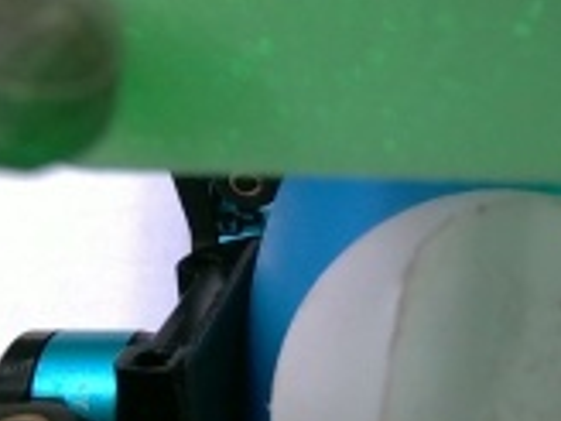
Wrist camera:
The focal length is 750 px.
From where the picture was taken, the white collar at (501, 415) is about 6.5 cm away.
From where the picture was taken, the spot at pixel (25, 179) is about 39.7 cm away.
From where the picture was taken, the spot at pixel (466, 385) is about 6.6 cm away.
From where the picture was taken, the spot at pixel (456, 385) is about 6.6 cm away.
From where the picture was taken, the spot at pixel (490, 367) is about 6.6 cm away.
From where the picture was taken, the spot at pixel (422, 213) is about 8.5 cm away.
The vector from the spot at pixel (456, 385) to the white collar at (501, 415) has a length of 0.5 cm.
